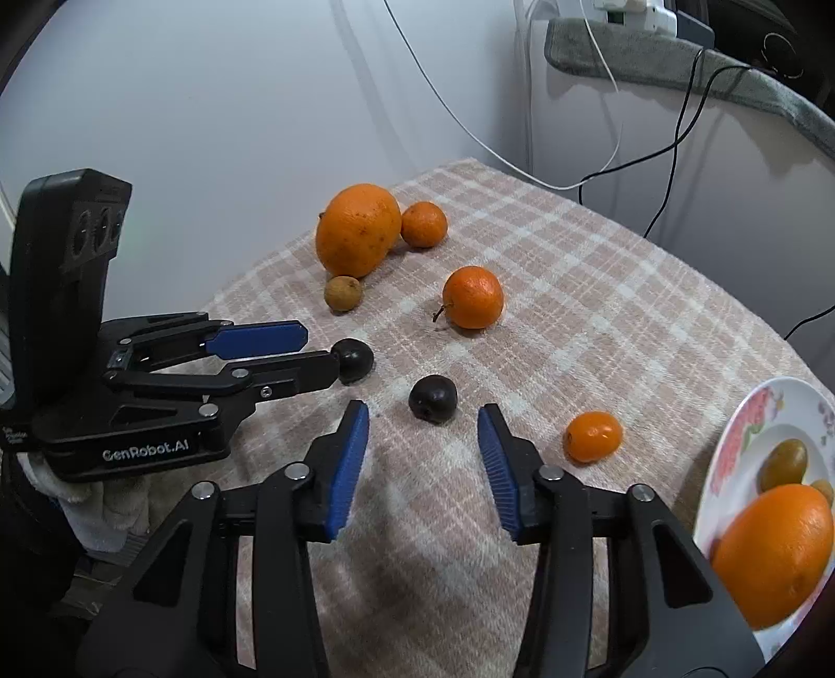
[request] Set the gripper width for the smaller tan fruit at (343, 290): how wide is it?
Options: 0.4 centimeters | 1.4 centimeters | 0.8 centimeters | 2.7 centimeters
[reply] 2.7 centimeters
